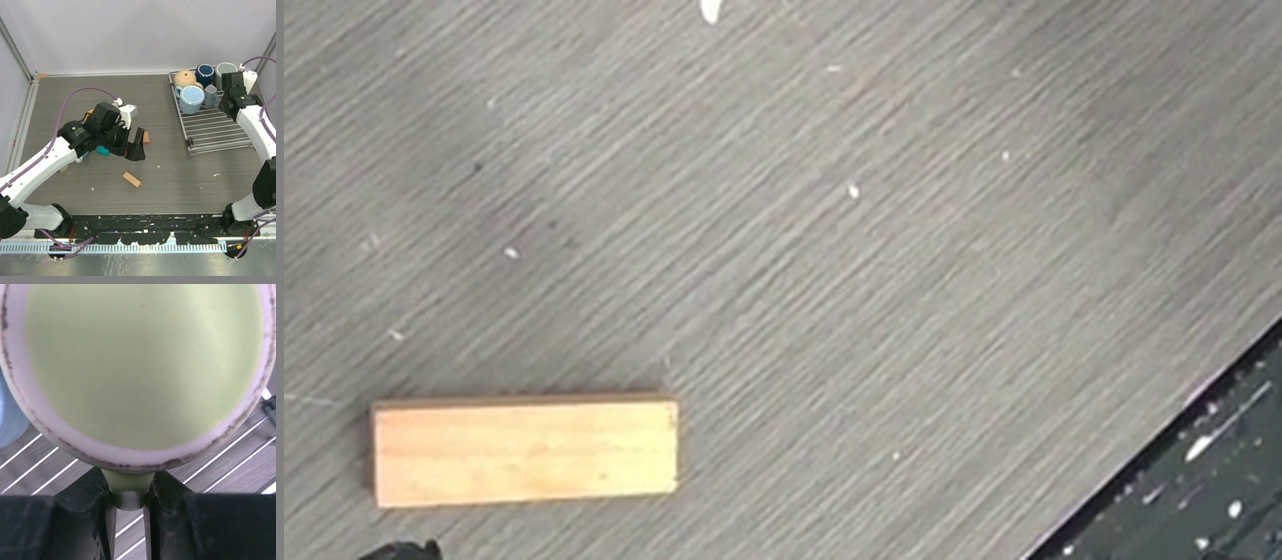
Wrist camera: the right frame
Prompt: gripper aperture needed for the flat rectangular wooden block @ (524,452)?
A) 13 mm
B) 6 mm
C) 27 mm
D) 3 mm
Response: C)

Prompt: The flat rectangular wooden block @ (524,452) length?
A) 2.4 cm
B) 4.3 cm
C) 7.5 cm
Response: C)

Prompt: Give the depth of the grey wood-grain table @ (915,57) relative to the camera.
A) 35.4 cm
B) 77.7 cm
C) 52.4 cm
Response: A)

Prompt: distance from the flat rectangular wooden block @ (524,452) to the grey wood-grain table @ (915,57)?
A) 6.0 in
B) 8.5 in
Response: A)

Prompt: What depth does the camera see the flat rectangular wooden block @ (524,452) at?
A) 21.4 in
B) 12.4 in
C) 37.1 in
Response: B)

